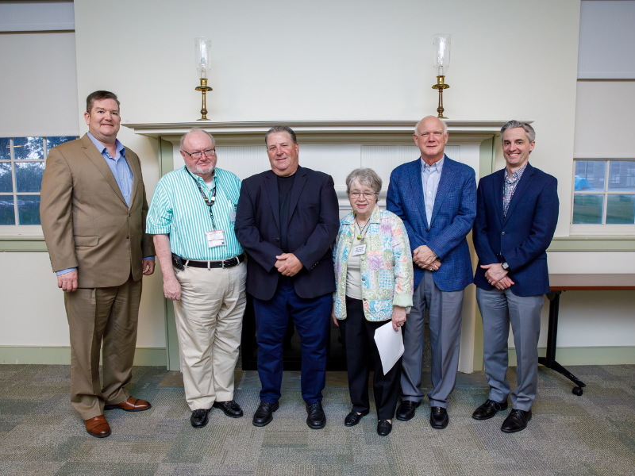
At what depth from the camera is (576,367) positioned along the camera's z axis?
326 centimetres

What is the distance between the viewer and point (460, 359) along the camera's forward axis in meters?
3.15

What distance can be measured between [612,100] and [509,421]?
2.59m

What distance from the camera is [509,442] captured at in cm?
224

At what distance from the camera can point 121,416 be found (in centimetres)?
254

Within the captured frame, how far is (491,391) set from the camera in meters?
2.57

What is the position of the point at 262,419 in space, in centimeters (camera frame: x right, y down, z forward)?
(-32, 106, 241)

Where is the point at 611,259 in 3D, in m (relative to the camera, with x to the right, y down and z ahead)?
(2.30, 0.16, 3.23)

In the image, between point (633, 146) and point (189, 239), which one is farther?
point (633, 146)

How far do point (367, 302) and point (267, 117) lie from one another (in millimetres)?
1658

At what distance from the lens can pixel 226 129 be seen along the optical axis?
2.78m

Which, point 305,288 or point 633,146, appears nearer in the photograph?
point 305,288

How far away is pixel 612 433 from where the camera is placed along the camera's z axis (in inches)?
91.6

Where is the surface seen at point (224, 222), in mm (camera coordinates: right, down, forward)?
(-535, -89, 2361)

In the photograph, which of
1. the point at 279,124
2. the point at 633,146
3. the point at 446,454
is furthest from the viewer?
the point at 633,146

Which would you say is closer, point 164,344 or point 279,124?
point 279,124

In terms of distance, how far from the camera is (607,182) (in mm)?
3352

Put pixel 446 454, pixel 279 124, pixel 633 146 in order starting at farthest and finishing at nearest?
pixel 633 146, pixel 279 124, pixel 446 454

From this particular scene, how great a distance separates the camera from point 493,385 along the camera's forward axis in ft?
8.35

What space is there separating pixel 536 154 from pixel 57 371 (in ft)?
13.3

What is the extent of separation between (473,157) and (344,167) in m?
0.94

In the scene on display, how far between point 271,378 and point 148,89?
228 centimetres

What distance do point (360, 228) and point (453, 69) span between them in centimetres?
164
